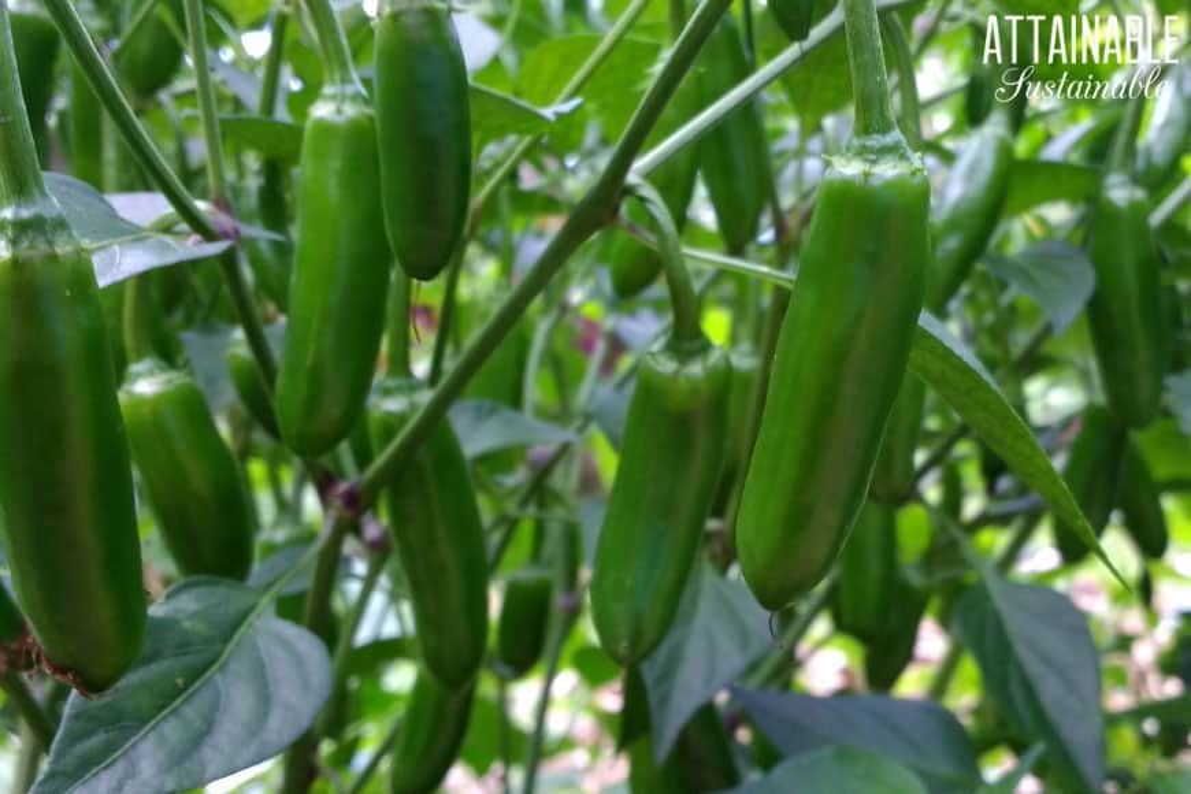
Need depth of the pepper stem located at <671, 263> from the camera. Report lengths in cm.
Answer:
38.9cm
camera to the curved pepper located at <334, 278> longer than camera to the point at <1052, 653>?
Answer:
No
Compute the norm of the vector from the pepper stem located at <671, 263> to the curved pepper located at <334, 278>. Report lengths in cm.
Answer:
6.6cm
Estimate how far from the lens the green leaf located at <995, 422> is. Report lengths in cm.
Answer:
36.0cm
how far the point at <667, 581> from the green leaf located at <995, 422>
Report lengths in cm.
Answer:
7.2cm
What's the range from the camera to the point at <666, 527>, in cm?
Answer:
38.8cm
